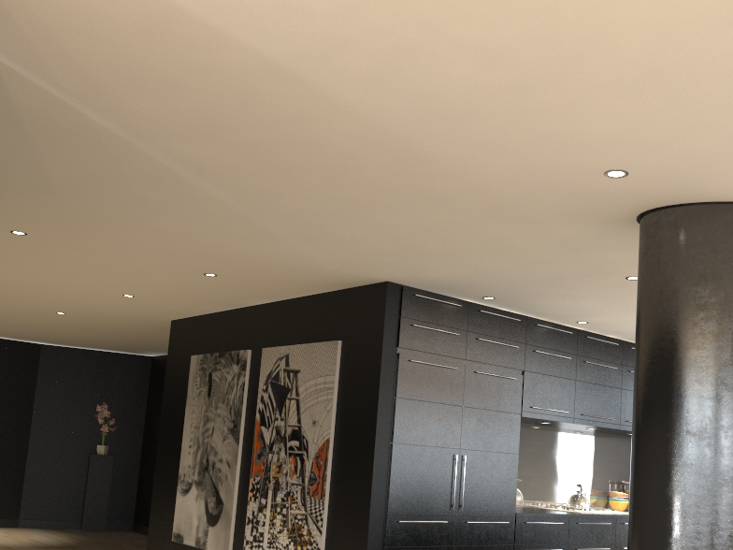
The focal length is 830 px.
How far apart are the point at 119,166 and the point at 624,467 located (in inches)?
267

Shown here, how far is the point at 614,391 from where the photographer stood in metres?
7.82

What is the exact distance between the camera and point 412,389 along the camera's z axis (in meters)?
6.24

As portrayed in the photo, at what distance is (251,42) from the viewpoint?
2.82 m

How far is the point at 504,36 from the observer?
263 cm

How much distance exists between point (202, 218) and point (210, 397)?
3449 millimetres

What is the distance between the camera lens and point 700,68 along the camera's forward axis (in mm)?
2706

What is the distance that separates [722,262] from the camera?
12.6 ft

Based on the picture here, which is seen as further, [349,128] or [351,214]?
[351,214]

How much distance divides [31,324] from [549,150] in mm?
8602

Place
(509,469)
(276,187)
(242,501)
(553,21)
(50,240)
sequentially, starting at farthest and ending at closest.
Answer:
(242,501)
(509,469)
(50,240)
(276,187)
(553,21)

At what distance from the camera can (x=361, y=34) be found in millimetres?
2701

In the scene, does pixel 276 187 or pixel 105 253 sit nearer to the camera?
pixel 276 187

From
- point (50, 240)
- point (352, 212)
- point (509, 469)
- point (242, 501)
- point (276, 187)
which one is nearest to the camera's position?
point (276, 187)

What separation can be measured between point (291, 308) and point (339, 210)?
2775mm

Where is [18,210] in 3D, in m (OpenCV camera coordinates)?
(-2.11, -0.38, 5.17)

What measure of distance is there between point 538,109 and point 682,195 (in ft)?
3.79

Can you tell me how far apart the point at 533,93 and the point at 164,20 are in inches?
49.9

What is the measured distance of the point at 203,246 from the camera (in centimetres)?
567

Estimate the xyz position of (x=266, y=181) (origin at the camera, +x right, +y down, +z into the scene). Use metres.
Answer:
(-0.50, -0.46, 4.22)

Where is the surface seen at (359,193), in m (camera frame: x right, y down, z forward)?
(-0.03, -0.41, 4.26)

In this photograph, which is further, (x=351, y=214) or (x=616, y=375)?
(x=616, y=375)

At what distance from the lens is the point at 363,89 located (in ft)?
10.1
